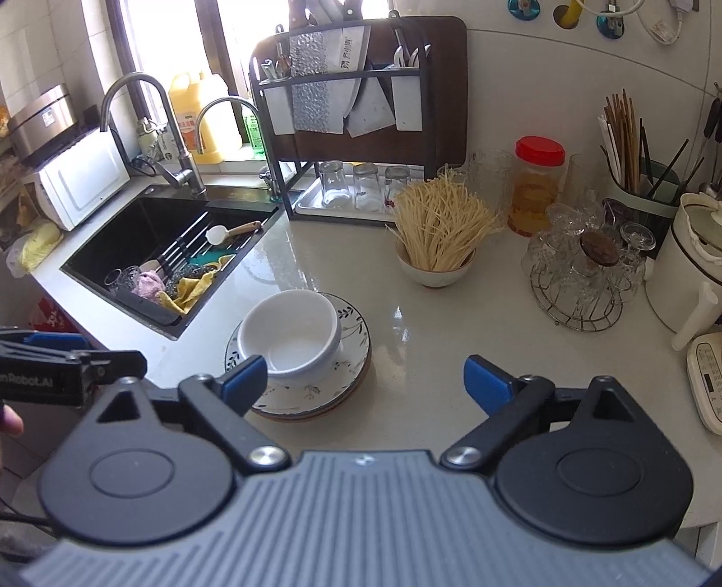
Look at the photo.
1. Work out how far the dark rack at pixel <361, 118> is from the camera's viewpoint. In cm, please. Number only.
51.4
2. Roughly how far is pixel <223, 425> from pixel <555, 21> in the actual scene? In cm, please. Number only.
66.1
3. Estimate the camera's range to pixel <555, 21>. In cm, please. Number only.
37.1
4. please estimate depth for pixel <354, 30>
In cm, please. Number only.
39.1
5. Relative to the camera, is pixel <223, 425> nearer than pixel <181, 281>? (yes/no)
Yes
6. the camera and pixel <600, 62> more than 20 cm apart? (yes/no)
Yes
